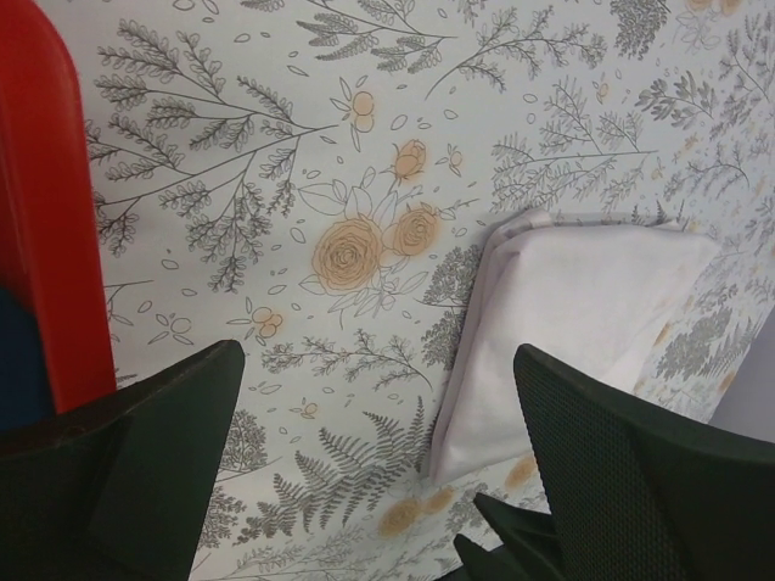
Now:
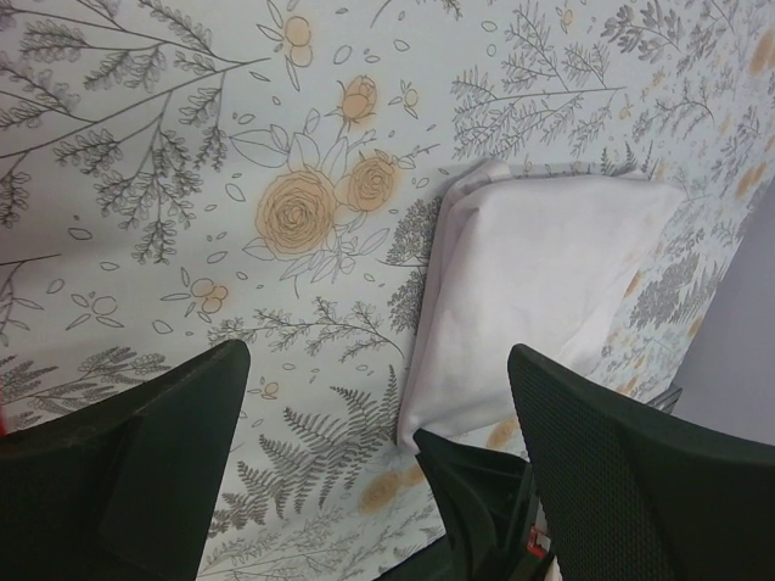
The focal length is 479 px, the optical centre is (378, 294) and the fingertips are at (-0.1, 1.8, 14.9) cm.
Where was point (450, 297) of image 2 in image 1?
[490, 330]
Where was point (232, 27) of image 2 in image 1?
[310, 100]
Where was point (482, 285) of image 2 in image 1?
[520, 321]
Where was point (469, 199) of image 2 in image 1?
[511, 242]
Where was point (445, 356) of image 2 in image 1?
[482, 385]
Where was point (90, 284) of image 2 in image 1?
[172, 306]
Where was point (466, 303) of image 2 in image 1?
[504, 337]
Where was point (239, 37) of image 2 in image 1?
[314, 108]
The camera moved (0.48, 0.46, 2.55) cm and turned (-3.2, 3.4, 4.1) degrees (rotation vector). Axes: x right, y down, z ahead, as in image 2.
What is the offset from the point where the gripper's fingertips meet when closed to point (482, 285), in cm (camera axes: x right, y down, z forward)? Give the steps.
Match in image 1: (520, 321)
Lens distortion: small
Corrected for the turn = (520, 321) rotated by (3.2, -3.4, -4.1) degrees = (490, 285)
Shift in x = 490 - 482 = 8 px, too small to triangulate
Depth ~ 28.9 cm
Right of the camera = (x - centre x) * depth / focal length = (482 - 378) * 28.9 / 479 = 6.3 cm
Down from the camera = (y - centre y) * depth / focal length = (285 - 294) * 28.9 / 479 = -0.5 cm
Offset = (right, down, depth) - fingertips = (6.3, -0.5, 28.9) - (-0.1, 1.8, 14.9) = (6.4, -2.3, 14.0) cm
Would closing now pinch that exact spot? no
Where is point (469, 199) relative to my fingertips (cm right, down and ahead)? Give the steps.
Match in image 1: (511, 242)
Lens distortion: small
Corrected for the turn = (511, 242) rotated by (3.2, -3.4, -4.1) degrees = (477, 207)
Shift in x = 477 - 469 = 8 px, too small to triangulate
Depth ~ 25.4 cm
Right of the camera = (x - centre x) * depth / focal length = (469 - 378) * 25.4 / 479 = 4.8 cm
Down from the camera = (y - centre y) * depth / focal length = (199 - 294) * 25.4 / 479 = -5.0 cm
Offset = (right, down, depth) - fingertips = (4.8, -5.0, 25.4) - (-0.1, 1.8, 14.9) = (4.9, -6.8, 10.5) cm
Would closing now pinch that exact spot? no
